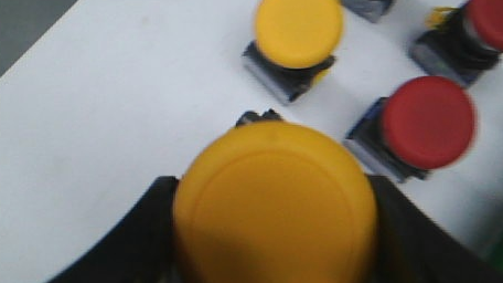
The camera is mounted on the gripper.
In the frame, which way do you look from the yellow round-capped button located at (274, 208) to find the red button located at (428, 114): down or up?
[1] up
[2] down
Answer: 1
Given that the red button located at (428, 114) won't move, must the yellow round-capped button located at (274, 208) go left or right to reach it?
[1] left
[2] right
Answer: 2
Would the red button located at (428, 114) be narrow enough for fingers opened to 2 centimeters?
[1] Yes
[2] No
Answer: 2
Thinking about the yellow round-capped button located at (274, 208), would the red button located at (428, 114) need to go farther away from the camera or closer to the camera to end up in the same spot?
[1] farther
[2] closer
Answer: 2
